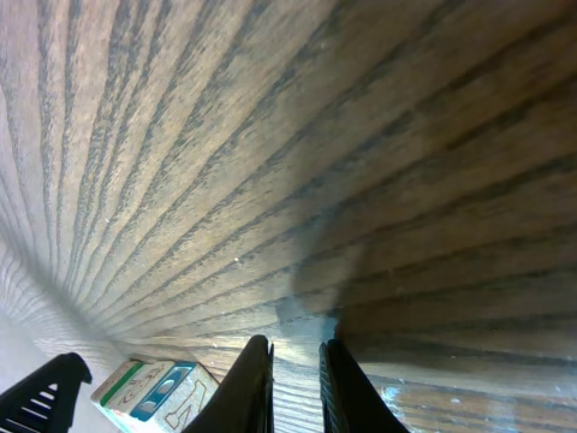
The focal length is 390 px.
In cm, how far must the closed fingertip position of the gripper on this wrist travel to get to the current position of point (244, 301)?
2.5

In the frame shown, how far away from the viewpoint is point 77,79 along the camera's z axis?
0.092 metres

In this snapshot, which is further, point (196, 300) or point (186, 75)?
point (196, 300)

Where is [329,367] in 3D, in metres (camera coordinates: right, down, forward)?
(0.009, 0.031, 0.079)

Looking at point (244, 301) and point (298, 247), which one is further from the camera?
point (244, 301)

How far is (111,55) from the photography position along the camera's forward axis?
0.261 feet

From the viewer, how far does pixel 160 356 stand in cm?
20.7

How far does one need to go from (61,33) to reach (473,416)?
0.120 meters

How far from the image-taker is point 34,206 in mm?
176

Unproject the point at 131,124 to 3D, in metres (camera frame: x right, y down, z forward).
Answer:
(-0.036, -0.021, 0.090)

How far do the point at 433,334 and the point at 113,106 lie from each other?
0.084 m

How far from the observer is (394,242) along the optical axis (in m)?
0.065

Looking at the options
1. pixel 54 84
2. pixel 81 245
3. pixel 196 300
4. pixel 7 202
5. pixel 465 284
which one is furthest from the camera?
pixel 7 202

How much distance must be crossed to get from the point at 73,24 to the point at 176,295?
0.089 metres

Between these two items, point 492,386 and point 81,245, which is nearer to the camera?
point 492,386

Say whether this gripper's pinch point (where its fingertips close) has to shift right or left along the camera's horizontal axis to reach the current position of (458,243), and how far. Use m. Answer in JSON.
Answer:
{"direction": "right", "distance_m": 0.021}

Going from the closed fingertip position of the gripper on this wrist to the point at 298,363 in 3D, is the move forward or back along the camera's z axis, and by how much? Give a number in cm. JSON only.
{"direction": "forward", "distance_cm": 2.0}

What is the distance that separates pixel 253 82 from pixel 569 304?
57 mm

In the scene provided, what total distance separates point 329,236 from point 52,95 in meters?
0.084

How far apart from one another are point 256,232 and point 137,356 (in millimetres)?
192

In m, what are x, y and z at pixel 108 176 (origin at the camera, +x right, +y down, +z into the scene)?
(-0.051, -0.012, 0.113)

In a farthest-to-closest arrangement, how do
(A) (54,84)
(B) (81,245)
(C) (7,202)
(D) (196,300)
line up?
(C) (7,202) > (B) (81,245) > (D) (196,300) > (A) (54,84)

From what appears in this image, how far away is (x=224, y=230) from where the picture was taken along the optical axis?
9.4cm

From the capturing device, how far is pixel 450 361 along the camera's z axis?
2.93 inches

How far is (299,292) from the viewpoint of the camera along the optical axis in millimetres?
91

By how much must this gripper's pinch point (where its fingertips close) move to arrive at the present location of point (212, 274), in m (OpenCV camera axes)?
(-0.026, -0.018, 0.018)

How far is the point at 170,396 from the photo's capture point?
0.528 feet
